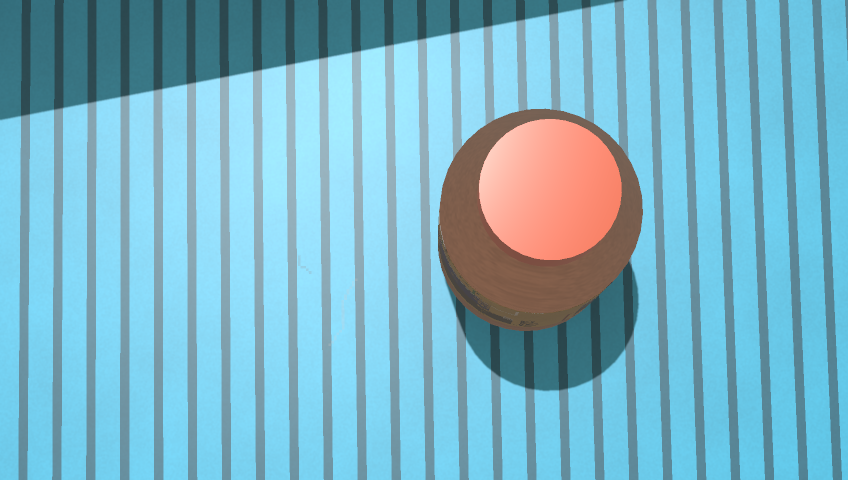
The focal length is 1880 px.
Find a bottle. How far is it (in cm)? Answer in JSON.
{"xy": [537, 218], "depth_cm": 39.4}
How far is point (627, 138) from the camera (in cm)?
49.6
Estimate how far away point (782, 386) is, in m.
0.488
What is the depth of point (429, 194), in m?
0.494
